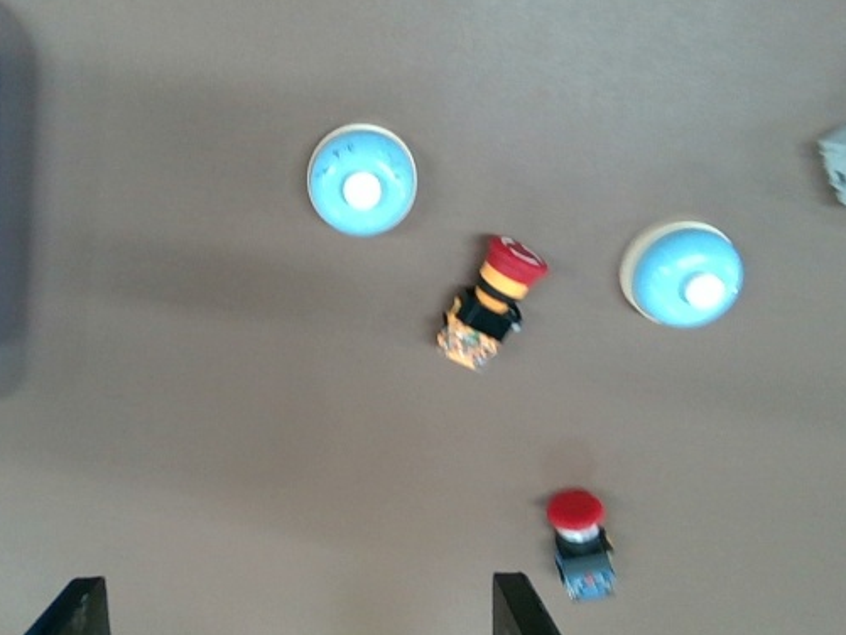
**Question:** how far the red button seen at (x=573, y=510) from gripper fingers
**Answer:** about 0.341 metres

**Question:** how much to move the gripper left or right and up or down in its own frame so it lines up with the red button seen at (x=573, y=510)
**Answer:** 0.174 metres to the right, then 0.086 metres down

